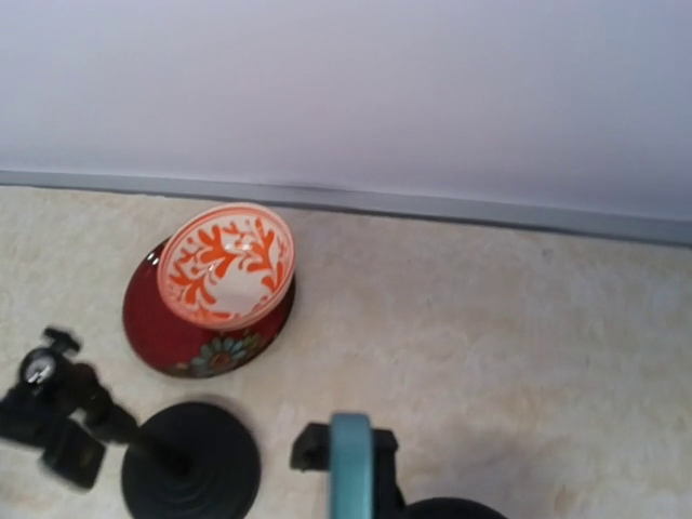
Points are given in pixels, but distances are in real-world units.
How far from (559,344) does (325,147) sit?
0.907ft

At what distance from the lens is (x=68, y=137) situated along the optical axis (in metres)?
0.584

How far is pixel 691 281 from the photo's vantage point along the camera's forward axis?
0.448 meters

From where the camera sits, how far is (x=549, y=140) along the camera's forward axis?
45.3 centimetres

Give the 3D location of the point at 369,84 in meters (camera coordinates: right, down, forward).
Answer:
(0.024, -0.146, 0.448)

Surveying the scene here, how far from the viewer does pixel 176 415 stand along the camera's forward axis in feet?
1.382

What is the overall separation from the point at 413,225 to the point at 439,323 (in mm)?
105

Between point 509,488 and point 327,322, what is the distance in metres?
0.199

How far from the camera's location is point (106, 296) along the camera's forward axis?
51.2 cm

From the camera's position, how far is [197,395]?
44.5cm

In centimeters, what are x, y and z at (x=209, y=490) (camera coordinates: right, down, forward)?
(-9.7, 17.0, 38.3)

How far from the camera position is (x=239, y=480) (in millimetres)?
386

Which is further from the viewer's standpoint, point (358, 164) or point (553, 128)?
point (358, 164)

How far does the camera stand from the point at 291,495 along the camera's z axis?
39.1 centimetres

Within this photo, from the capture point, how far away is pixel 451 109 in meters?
0.452

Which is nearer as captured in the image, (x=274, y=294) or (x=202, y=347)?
(x=274, y=294)

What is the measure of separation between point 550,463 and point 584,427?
1.56 inches

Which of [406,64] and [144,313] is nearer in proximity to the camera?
[406,64]

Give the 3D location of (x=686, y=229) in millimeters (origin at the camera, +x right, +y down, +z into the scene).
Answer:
(337, -29, 486)

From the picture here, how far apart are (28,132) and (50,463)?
0.515 metres

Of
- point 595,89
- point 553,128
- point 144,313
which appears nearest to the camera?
point 595,89

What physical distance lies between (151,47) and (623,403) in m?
0.495

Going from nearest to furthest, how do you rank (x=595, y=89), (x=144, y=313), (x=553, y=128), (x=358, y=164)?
(x=595, y=89), (x=553, y=128), (x=144, y=313), (x=358, y=164)
